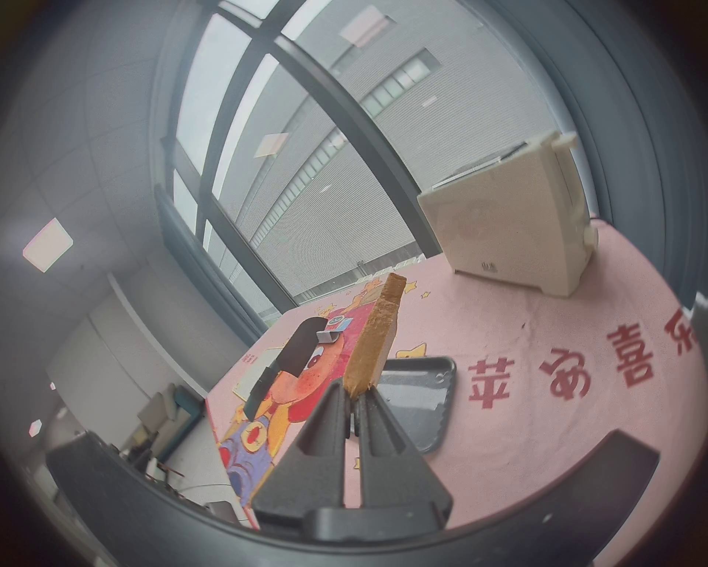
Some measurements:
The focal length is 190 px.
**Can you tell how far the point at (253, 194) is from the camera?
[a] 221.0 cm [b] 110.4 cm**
b

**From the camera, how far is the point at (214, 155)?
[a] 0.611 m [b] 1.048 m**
b

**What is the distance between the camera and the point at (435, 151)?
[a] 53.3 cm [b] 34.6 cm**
a

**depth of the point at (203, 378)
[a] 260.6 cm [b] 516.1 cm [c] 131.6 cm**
a

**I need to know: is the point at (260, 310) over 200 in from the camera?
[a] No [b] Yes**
a

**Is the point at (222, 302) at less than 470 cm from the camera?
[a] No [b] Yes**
b

